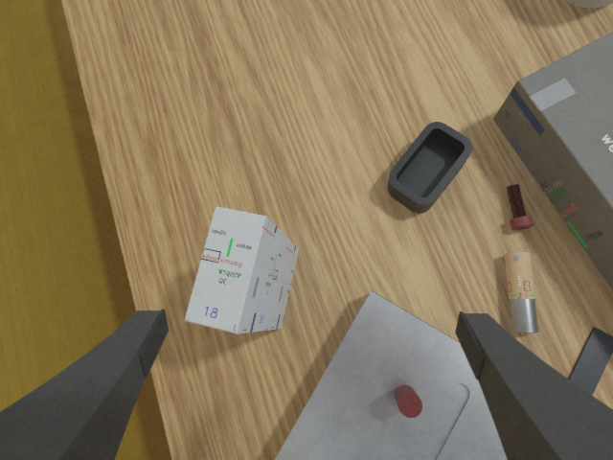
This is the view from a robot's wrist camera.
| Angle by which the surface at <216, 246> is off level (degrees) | 0 degrees |
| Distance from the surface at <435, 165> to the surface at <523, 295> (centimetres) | 14.5 cm |
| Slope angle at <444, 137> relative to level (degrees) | 88 degrees |
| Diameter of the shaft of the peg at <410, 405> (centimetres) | 1.8 cm |
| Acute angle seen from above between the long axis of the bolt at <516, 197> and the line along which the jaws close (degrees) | 83 degrees |
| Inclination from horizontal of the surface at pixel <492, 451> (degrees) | 0 degrees |
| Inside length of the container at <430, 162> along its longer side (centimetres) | 6.5 cm |
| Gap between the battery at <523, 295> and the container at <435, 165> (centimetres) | 7.9 cm |
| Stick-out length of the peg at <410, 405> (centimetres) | 3.6 cm |
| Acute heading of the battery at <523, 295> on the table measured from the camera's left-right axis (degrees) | 90 degrees |
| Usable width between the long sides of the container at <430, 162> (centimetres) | 3.6 cm |
